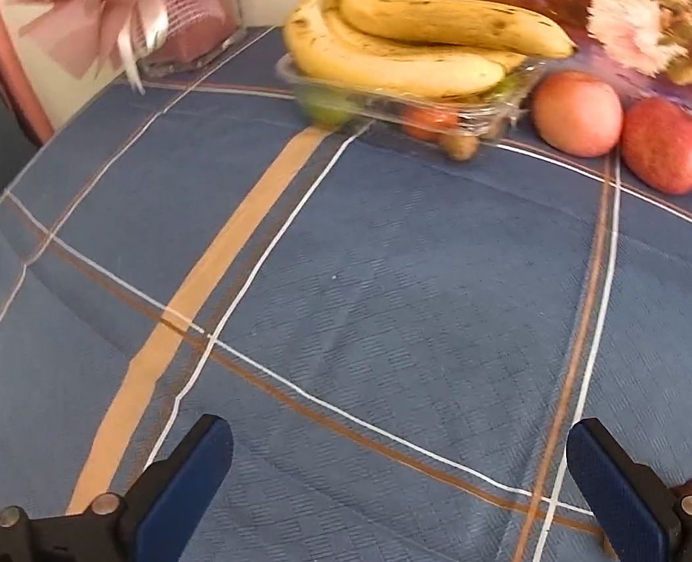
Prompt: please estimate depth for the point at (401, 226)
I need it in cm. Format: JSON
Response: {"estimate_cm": 24.3}

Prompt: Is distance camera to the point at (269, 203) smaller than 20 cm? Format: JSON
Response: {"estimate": false}

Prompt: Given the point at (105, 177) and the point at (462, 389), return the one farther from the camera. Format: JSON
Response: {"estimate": "point at (105, 177)"}

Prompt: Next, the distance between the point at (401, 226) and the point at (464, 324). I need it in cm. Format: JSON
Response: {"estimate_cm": 7.4}

